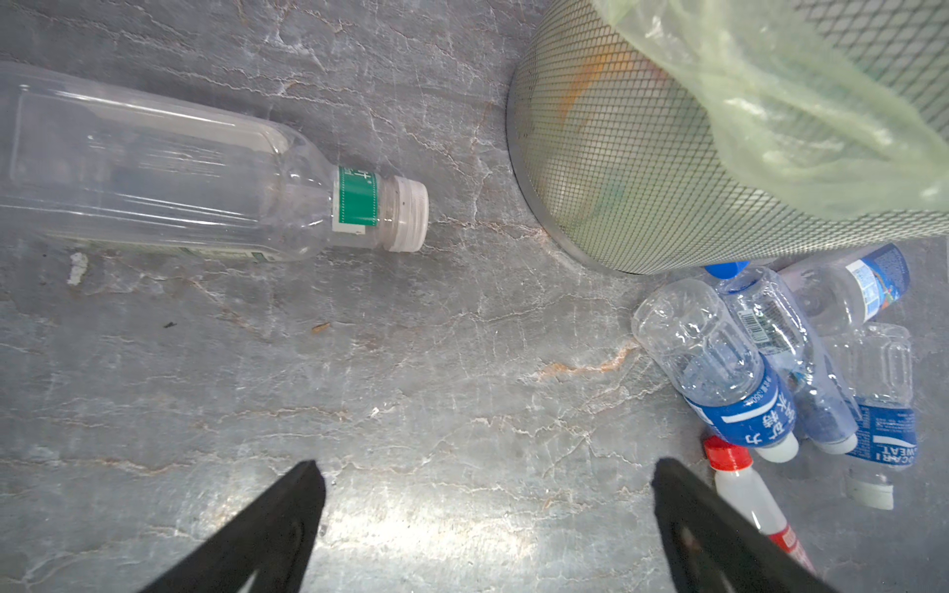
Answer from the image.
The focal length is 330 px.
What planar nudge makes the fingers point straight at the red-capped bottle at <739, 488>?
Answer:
21.1 cm to the right and 16.6 cm down
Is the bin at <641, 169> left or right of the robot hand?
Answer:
right
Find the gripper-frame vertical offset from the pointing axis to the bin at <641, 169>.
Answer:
6.3 cm up
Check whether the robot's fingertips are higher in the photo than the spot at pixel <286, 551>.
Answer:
yes
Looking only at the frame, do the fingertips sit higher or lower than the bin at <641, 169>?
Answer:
lower
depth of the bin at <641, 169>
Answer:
17.0 cm
